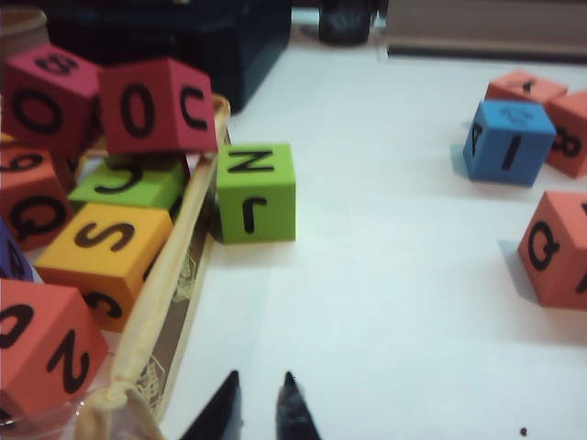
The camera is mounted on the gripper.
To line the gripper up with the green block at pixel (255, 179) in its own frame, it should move 2.2 centimetres to the left and 2.5 centimetres down.
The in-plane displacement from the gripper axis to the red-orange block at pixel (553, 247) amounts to 15.5 centimetres to the right and 5.2 centimetres down.
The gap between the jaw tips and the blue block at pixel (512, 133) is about 30.2 centimetres.
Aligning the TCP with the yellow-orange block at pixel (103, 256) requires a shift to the left.
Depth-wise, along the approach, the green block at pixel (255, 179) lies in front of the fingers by 17.9 centimetres.
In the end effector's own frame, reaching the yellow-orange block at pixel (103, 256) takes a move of 9.1 centimetres to the left, 3.7 centimetres down and 10.8 centimetres forward.
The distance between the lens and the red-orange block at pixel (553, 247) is 24.4 centimetres.
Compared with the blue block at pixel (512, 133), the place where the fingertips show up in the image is lower.
